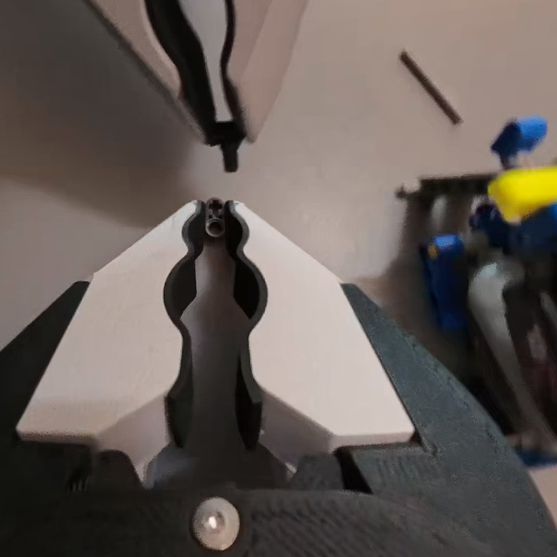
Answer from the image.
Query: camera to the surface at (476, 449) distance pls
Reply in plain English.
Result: Somewhere near 0.070 m.
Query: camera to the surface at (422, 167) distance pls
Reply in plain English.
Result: Somewhere near 0.170 m.
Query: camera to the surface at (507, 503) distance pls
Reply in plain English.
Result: Somewhere near 0.064 m.
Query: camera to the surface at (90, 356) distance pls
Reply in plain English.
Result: Somewhere near 0.073 m.
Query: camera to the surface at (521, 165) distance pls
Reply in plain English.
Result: Somewhere near 0.131 m.
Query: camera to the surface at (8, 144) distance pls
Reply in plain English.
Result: Somewhere near 0.141 m.
